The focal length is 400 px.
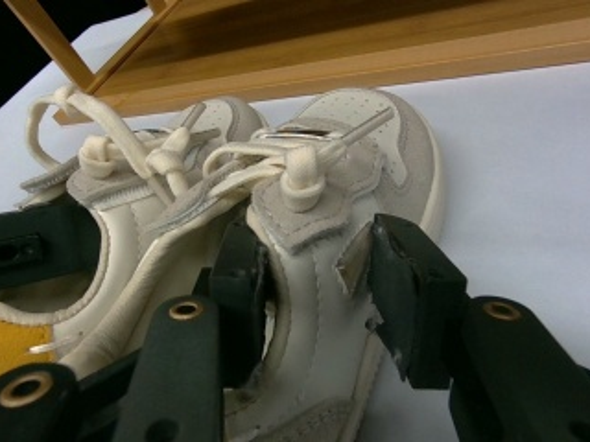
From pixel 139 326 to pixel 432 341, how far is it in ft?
0.24

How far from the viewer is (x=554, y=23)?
7.73 inches

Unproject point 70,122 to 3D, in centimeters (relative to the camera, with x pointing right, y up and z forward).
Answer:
(-19.0, 8.4, 33.1)

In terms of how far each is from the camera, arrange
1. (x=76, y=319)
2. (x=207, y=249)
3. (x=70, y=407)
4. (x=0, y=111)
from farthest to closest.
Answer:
(x=0, y=111), (x=207, y=249), (x=76, y=319), (x=70, y=407)

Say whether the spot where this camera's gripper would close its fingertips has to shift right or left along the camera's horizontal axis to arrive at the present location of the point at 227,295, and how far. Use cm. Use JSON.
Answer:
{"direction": "left", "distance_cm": 1.8}

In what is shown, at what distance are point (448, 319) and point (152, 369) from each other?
51 mm

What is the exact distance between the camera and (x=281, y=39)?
0.29 m

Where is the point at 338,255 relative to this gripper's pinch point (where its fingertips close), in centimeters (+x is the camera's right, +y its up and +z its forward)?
(0.5, 0.1, -2.0)

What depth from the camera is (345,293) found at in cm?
9.3

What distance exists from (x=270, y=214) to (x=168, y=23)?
389 mm

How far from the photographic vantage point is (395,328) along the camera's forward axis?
84 mm

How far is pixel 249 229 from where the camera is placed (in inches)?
3.70

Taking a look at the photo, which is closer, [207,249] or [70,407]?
[70,407]

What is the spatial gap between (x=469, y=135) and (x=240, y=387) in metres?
0.15

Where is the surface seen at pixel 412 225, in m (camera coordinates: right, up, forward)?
(0.027, -0.001, 0.094)

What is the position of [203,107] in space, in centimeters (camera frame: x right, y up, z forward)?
(-4.3, 5.3, 18.6)

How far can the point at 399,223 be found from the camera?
9.4cm

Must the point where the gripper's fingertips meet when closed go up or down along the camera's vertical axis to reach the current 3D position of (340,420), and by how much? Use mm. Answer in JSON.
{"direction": "down", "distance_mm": 38}

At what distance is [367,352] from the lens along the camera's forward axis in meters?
0.10

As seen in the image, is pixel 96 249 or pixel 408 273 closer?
pixel 408 273

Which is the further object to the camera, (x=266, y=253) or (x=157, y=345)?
(x=266, y=253)

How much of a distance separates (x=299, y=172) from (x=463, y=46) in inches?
6.34

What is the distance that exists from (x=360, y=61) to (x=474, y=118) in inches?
3.01

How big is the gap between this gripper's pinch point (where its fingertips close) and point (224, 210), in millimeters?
28

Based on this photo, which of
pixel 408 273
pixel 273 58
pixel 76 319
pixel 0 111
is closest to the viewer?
pixel 408 273

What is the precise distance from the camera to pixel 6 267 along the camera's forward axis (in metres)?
0.11

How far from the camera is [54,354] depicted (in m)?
0.10
